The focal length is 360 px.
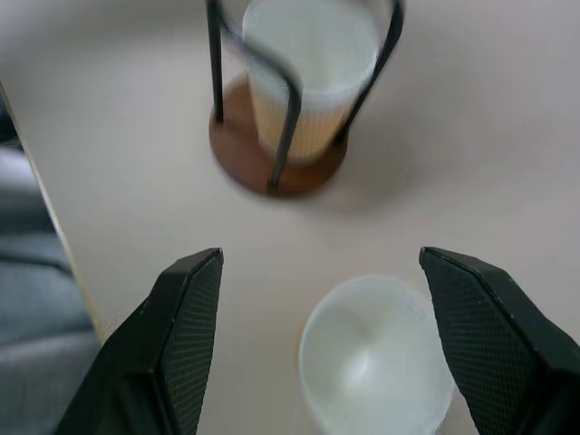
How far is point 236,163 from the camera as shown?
0.257 m

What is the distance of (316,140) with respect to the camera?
0.227 metres

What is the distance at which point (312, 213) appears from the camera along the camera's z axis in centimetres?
25.9

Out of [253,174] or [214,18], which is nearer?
[214,18]

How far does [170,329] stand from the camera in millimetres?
64

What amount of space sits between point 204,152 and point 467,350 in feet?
0.734

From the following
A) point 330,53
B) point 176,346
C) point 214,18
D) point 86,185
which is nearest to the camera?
point 176,346

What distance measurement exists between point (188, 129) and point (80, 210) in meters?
0.094

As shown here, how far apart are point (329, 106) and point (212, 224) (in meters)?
0.114

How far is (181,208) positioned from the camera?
250 mm

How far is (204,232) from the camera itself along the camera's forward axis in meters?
0.246

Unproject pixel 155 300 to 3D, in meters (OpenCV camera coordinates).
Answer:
(-0.026, 0.016, 0.071)

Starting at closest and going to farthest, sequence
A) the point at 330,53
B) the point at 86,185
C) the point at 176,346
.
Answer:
the point at 176,346 → the point at 330,53 → the point at 86,185

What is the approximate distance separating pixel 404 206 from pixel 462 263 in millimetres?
194

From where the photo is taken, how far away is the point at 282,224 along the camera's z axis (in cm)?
25.4

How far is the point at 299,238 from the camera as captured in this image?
253 mm

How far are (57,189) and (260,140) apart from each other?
5.71 inches

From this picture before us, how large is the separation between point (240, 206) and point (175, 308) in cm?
18.8

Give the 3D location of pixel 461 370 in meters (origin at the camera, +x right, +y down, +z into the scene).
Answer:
(0.041, 0.035, 0.081)

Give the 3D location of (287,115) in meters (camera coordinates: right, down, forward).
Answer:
(0.001, -0.050, 0.177)

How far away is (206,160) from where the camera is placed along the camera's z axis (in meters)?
0.262

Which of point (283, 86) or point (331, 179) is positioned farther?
point (331, 179)

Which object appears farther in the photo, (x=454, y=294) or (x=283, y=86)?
(x=283, y=86)
